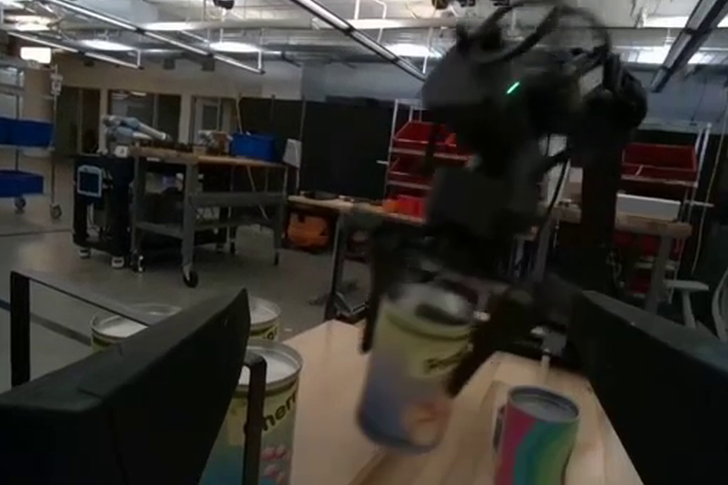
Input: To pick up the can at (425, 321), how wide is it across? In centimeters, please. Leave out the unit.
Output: 5.5
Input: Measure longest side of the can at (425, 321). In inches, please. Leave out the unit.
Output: 4.6
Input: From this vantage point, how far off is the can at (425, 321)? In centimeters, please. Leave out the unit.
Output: 29.7
